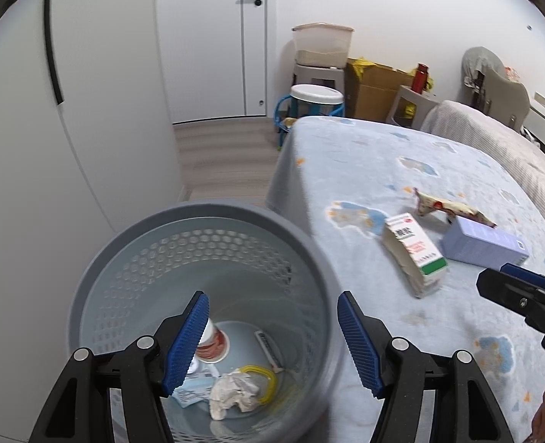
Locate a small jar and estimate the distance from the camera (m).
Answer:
(212, 344), 0.327 m

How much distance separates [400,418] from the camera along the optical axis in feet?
0.125

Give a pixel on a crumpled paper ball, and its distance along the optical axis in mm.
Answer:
(234, 394), 279 mm

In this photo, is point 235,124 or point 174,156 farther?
point 235,124

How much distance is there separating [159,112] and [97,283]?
70.5 centimetres

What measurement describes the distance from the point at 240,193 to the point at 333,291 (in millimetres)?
920

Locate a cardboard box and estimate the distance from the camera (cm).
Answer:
(370,87), 122.6 cm

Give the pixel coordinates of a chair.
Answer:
(502,87)

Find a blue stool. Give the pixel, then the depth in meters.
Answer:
[315,99], 0.987 meters

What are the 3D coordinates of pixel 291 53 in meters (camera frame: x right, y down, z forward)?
(0.134, -1.201, 1.362)

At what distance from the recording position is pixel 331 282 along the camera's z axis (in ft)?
0.604

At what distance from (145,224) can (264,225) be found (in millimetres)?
140

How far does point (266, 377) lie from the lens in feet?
1.103

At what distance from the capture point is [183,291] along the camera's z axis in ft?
1.059

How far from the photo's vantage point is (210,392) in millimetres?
282

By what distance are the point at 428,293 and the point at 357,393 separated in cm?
12.4

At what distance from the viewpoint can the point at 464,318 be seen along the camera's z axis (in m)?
0.169

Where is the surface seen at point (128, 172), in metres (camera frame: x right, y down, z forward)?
(-0.386, -0.139, 0.541)

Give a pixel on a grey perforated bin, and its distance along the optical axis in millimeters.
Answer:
[126, 249], 236 millimeters

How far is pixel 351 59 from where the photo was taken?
3.970 feet

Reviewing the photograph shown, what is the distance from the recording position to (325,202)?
289 mm

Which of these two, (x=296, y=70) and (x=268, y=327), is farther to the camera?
(x=296, y=70)

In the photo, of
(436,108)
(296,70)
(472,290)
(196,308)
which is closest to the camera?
(196,308)
